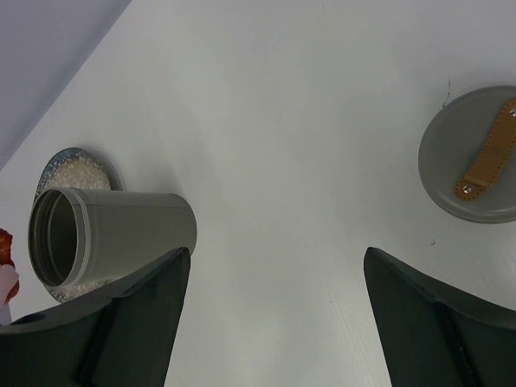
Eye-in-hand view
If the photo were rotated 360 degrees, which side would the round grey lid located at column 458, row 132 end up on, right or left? right
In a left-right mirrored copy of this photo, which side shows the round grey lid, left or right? left
